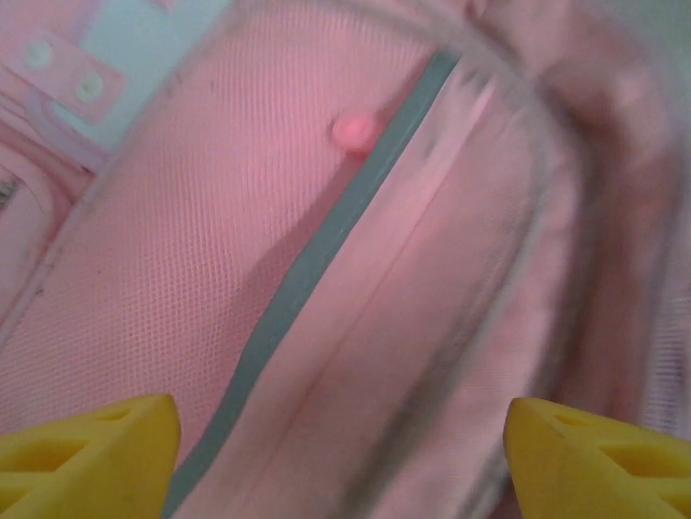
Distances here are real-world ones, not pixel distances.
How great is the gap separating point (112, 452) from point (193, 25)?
169 millimetres

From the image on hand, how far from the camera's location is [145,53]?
0.178 meters

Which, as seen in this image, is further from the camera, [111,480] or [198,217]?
[198,217]

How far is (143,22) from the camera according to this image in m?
0.180

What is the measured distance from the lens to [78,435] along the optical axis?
0.239 feet

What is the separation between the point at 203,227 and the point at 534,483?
0.125 metres

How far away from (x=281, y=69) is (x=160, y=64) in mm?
53

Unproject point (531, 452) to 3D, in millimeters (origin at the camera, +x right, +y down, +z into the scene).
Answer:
(38, 37, 83)

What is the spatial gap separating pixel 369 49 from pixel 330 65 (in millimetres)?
16

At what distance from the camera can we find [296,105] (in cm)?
16.1

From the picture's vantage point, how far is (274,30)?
0.167 metres

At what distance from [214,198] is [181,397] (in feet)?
0.230

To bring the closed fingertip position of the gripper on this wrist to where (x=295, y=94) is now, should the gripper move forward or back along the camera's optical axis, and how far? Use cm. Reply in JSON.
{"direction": "forward", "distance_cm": 6.8}

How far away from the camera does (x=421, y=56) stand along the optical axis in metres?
0.159

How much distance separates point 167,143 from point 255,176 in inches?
1.46

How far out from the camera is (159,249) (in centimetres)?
15.2

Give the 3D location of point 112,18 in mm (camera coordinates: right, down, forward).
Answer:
(-98, -106, 183)

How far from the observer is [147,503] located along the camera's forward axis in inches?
3.22

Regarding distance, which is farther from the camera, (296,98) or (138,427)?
(296,98)

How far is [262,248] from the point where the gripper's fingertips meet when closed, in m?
0.076

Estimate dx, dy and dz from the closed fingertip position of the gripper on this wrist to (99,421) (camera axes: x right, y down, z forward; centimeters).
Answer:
(-4.5, -0.5, -1.6)

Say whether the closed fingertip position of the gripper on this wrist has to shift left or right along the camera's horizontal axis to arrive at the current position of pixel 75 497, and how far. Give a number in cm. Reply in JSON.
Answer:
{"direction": "left", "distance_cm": 3.9}

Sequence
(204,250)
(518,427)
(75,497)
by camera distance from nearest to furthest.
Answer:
(75,497) < (518,427) < (204,250)

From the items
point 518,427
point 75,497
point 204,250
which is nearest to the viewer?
point 75,497

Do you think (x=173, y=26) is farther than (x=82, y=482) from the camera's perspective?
Yes

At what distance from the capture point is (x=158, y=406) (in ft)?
0.282

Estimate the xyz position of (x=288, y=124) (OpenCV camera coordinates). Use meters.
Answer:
(-0.019, -0.052, 0.160)
